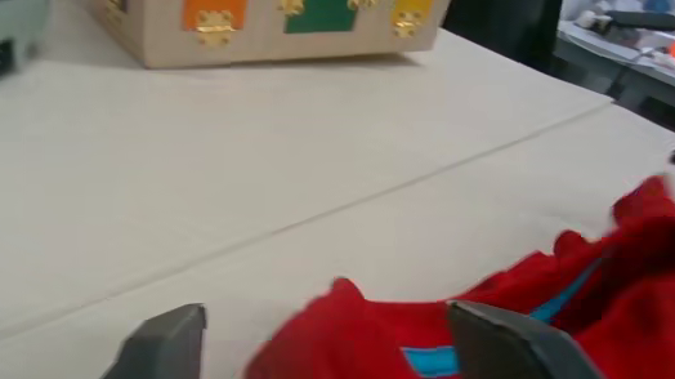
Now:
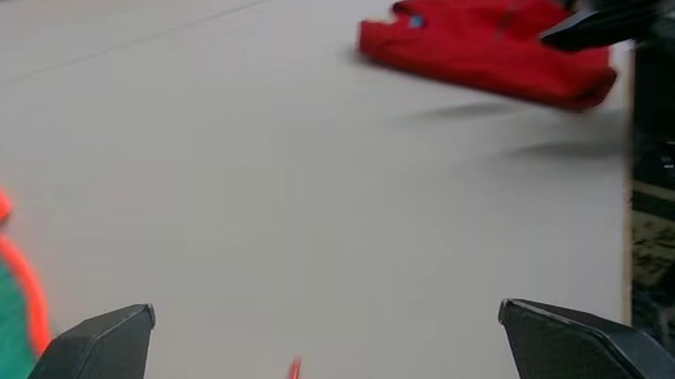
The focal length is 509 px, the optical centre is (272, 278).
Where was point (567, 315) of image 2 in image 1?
on the gripper
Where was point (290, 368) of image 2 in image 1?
out of view
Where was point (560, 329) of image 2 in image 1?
on the gripper
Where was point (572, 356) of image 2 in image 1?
on the gripper
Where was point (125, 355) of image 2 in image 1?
on the gripper
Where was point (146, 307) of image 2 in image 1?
on the gripper
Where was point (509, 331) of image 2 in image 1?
on the gripper
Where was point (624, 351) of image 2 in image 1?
on the gripper
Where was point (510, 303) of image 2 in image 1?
on the gripper
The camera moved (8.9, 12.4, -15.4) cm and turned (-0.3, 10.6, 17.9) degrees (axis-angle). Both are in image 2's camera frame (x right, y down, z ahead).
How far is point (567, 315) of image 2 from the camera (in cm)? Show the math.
Match in image 1: it moves with the camera, so can't triangulate
Depth ≈ 8.3 cm
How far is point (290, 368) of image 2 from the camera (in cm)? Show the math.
Match in image 1: out of view, so can't triangulate
Depth ≈ 18.5 cm
